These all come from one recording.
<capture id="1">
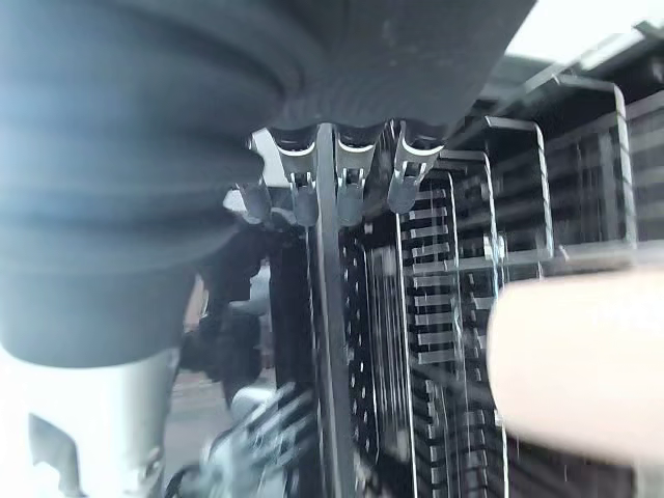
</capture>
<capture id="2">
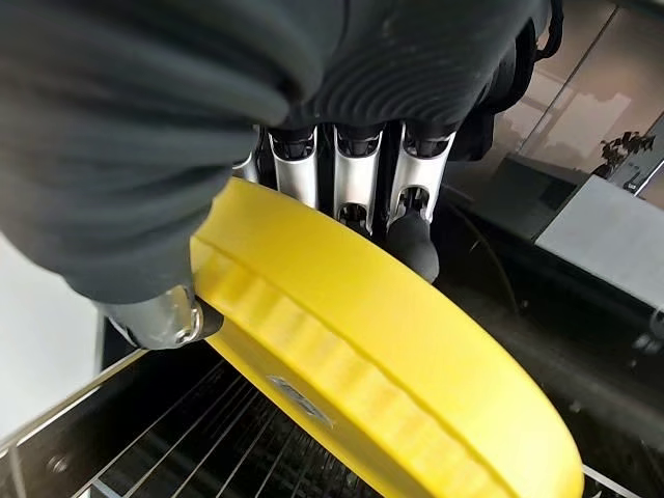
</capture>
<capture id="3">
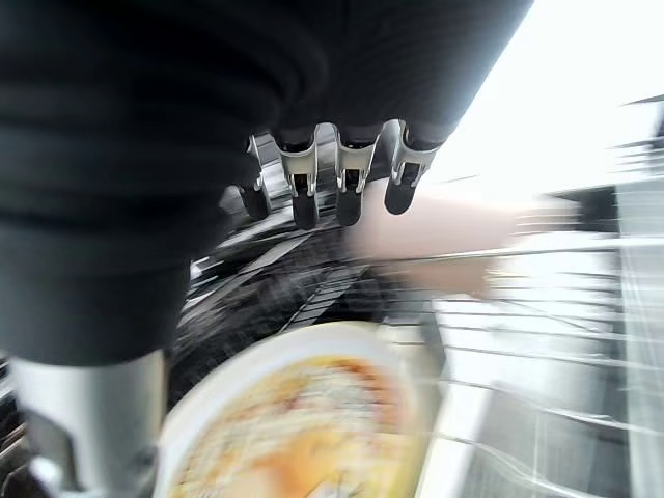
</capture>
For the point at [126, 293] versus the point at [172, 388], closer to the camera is the point at [126, 293].
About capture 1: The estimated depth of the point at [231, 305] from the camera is 19 centimeters.
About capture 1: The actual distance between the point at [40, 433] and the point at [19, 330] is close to 7 centimeters.
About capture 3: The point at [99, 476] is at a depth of 8 centimeters.
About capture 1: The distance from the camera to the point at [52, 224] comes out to 7 centimeters.
